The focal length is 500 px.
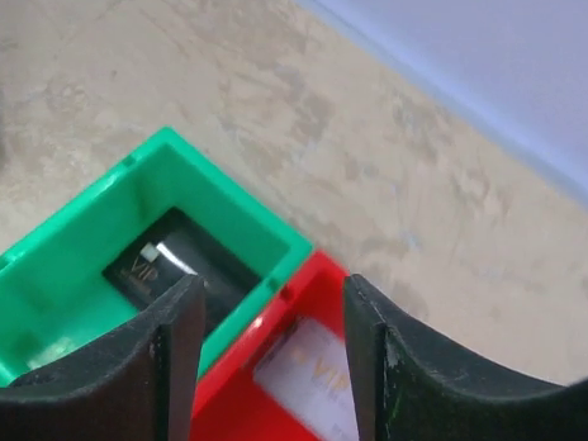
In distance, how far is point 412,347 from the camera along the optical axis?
0.294 feet

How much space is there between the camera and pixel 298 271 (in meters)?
0.280

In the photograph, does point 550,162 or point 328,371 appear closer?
point 328,371

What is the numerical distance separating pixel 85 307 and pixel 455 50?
0.380 meters

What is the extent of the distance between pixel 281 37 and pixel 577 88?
256mm

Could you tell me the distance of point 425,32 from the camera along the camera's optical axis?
18.34 inches

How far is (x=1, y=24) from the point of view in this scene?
1.350 feet

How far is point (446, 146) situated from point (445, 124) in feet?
0.080

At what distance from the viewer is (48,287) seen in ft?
0.956

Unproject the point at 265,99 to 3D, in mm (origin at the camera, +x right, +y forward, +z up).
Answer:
(-25, 431, 104)

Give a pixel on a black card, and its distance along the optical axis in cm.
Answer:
[161, 266], 33.7 cm

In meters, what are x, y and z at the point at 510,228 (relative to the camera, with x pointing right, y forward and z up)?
(0.181, 0.421, -0.007)

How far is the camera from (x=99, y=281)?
0.331m

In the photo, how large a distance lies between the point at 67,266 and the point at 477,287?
0.297 meters

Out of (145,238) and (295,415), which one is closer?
(295,415)

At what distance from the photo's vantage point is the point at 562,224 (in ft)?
1.421

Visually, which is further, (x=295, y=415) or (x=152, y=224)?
(x=152, y=224)

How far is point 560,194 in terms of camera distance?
44.8 centimetres

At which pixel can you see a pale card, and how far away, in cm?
(307, 378), 32.6 cm
